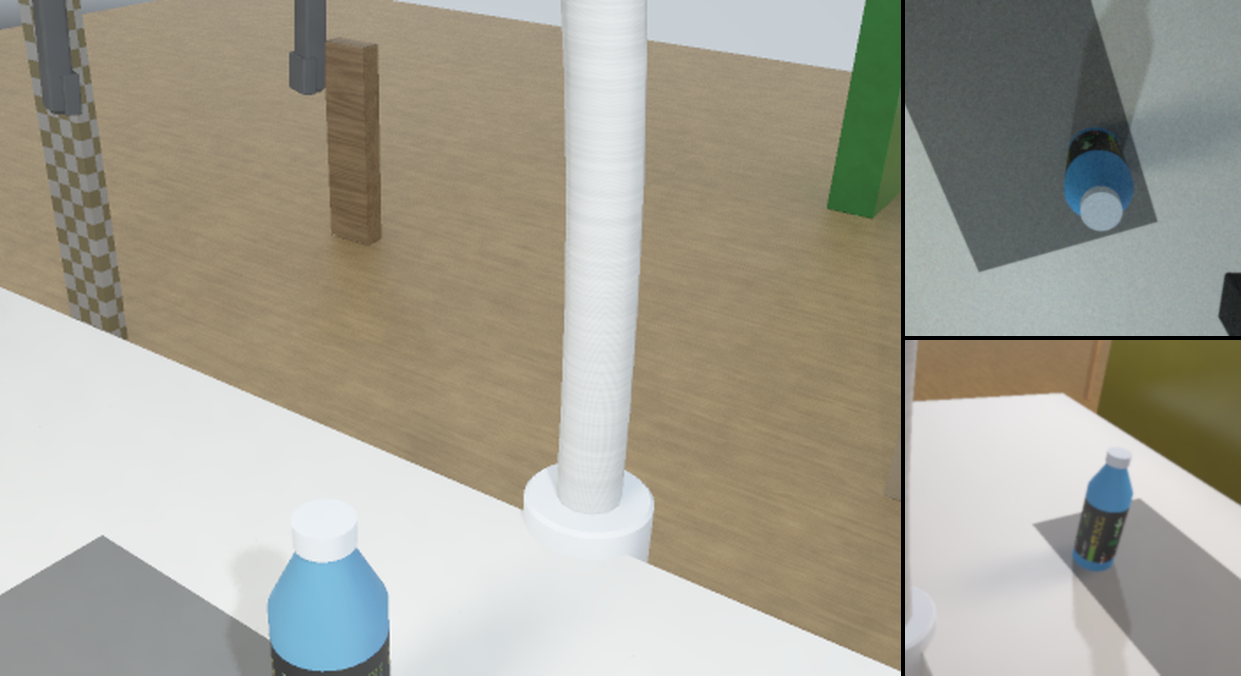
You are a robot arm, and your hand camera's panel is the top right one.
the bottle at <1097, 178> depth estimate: 33 centimeters
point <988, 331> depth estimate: 53 centimeters
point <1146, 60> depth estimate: 43 centimeters
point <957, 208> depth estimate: 48 centimeters
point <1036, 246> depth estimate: 49 centimeters
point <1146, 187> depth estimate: 47 centimeters
